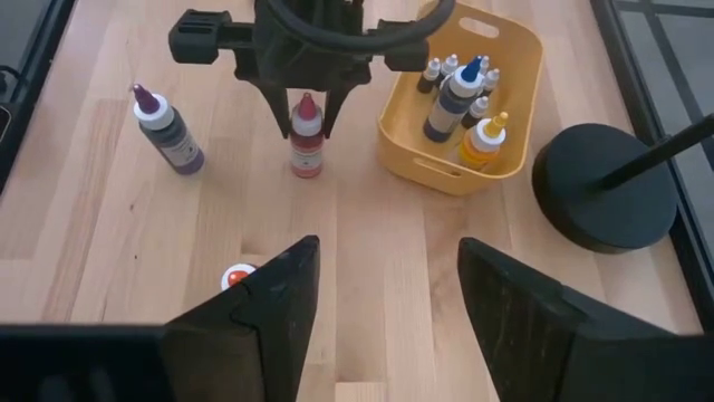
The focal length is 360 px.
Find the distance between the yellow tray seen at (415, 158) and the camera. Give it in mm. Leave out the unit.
341

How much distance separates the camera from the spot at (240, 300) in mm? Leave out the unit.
67

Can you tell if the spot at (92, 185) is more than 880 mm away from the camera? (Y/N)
N

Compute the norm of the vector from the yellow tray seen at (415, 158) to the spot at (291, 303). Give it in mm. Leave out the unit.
281

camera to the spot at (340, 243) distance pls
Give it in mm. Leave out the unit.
367

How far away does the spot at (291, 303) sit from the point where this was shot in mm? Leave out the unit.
76

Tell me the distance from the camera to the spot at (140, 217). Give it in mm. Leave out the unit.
356

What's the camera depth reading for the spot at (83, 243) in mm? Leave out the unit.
341

